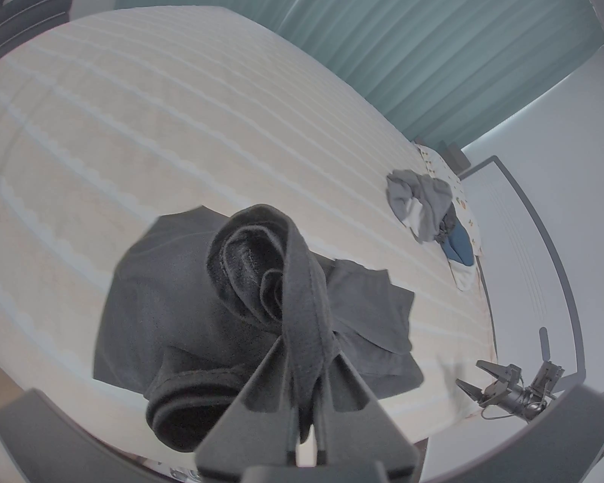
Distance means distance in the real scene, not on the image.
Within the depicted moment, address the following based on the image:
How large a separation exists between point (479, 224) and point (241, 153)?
1391mm

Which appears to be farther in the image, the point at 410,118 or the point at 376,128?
the point at 410,118

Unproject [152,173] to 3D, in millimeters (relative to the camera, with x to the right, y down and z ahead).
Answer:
(-171, -77, 184)

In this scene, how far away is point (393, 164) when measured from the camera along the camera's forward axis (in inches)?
25.72

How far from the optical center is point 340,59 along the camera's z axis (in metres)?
1.016

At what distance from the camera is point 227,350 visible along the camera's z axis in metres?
0.146

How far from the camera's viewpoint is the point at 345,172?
411 mm

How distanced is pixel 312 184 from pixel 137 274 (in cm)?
27.9

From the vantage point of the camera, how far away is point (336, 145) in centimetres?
44.7

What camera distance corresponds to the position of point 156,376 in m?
0.113

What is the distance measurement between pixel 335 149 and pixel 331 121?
140 millimetres

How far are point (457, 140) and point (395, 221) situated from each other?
1650mm

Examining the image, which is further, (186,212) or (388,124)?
(388,124)

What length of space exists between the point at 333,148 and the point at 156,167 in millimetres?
368

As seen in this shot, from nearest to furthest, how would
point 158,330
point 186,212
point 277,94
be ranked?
point 158,330 < point 186,212 < point 277,94

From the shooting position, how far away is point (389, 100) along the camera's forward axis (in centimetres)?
118.4

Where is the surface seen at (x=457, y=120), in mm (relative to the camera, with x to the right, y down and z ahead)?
(1272, -985, 1169)

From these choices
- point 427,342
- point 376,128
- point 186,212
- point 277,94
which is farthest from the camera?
point 376,128

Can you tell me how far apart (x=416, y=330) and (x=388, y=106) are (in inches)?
61.17

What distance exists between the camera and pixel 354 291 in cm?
26.6

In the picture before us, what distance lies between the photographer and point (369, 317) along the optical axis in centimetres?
26.0

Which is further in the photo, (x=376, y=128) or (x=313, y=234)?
(x=376, y=128)

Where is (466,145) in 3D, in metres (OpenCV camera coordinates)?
(1.473, -0.850, 1.306)
